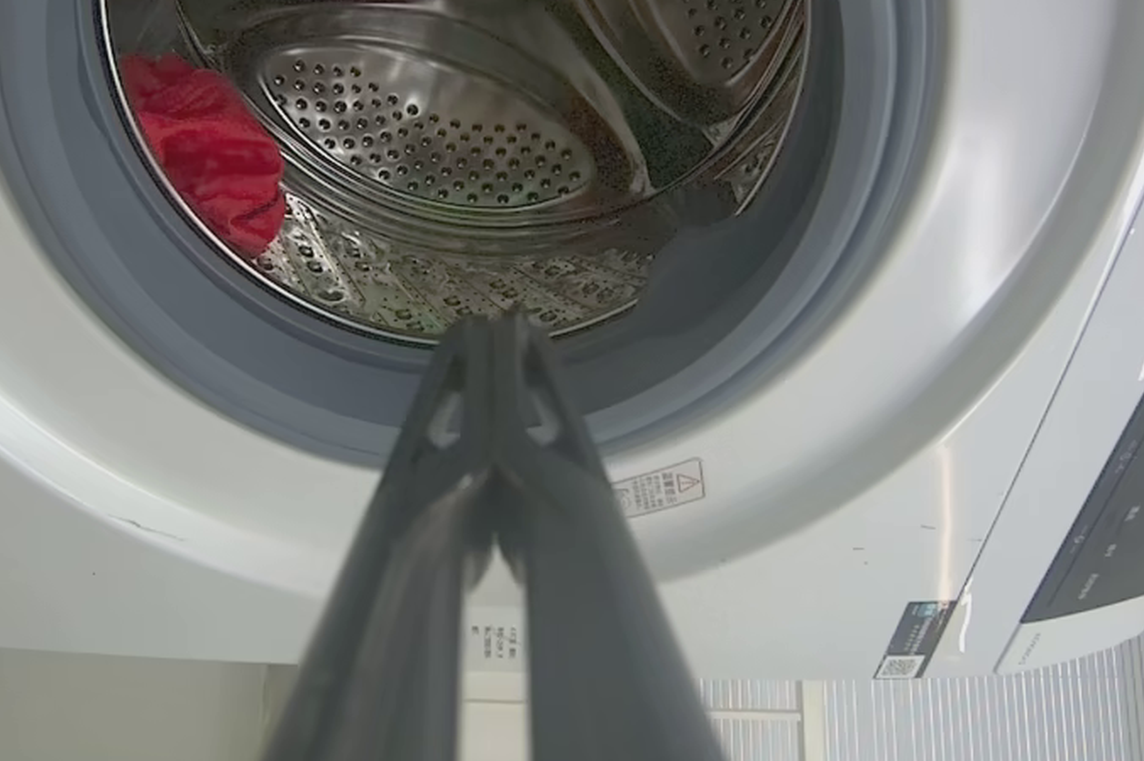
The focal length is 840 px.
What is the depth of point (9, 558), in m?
0.42
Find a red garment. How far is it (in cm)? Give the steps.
Pixel: (217, 154)
Endpoints: (146, 58), (275, 234)
Apparent span = sqrt((275 - 146)^2 + (234 - 58)^2) = 218 px
Real span: about 12.6 cm
Distance from the camera = focal length * real span / apparent span = 840 * 12.6 / 218 = 48.6 cm
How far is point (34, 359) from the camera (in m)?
0.38
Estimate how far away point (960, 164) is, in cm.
30.6
